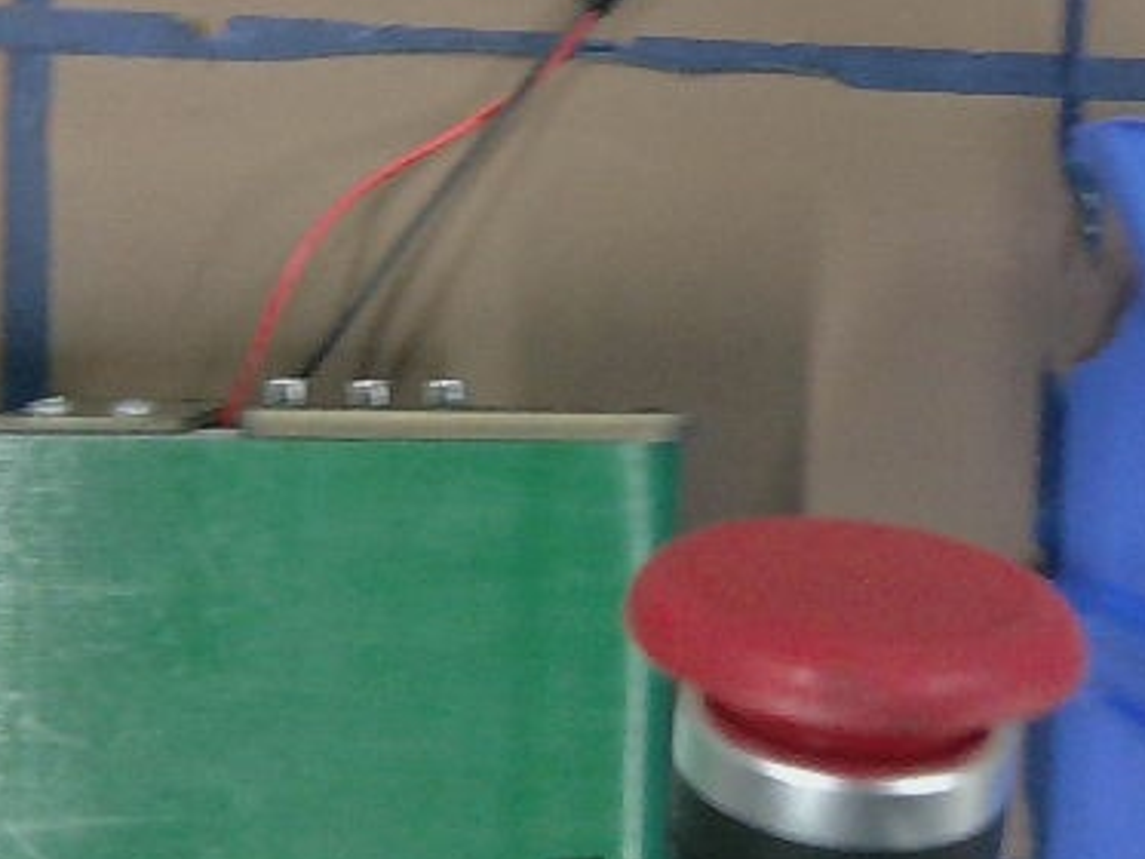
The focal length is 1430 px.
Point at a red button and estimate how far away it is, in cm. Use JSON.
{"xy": [867, 648], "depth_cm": 12.4}
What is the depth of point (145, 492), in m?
0.254
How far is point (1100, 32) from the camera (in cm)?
34.3
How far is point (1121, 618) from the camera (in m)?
0.288
